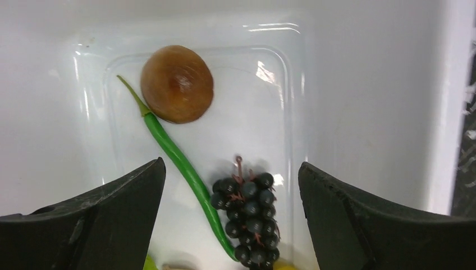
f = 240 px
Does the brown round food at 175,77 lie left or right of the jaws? Left!
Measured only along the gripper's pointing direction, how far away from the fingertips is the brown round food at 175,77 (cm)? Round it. Estimated 11 cm.
